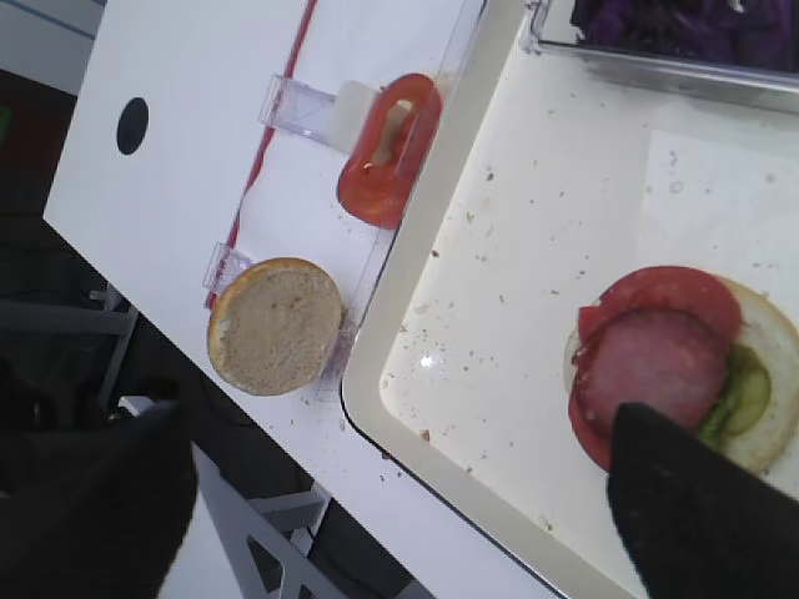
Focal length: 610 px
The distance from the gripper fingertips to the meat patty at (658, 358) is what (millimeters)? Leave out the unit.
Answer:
151
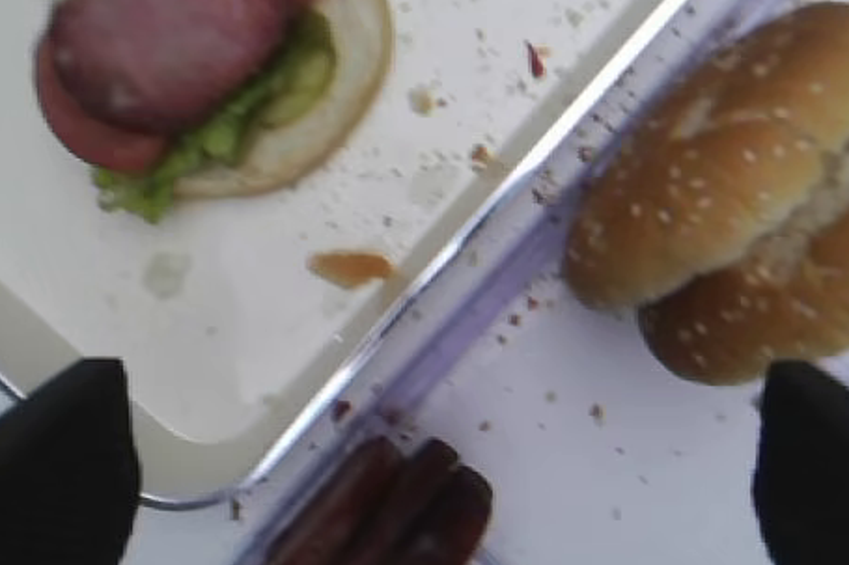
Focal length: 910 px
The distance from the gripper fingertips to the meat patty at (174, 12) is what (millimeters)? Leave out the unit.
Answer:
143
